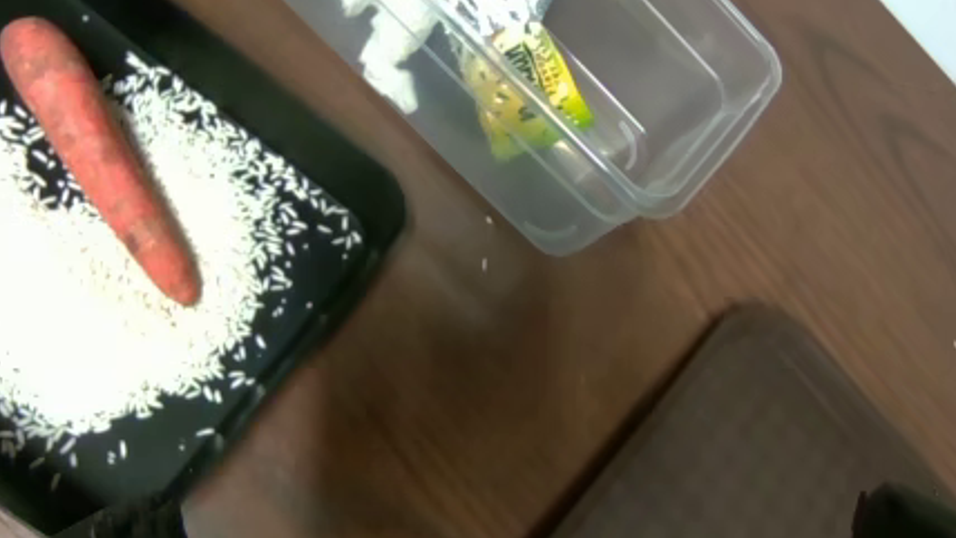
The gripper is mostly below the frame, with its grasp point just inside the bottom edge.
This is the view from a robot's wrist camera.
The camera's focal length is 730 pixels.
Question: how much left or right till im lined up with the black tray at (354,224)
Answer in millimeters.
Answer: 77 millimeters left

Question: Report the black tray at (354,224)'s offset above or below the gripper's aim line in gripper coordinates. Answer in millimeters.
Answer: 60 millimeters down

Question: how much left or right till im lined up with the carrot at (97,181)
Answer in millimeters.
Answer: 168 millimeters left

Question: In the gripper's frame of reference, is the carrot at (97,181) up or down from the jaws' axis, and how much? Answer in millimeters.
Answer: 23 millimeters down

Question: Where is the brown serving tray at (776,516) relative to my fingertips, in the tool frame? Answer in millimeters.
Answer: 141 millimeters right / 218 millimeters down / 221 millimeters forward

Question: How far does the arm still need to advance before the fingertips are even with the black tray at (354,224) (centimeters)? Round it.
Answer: 25 centimeters

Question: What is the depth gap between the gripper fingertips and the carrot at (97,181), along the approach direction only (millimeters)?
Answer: 205 millimeters

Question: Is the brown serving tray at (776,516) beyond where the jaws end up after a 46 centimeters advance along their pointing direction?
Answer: no

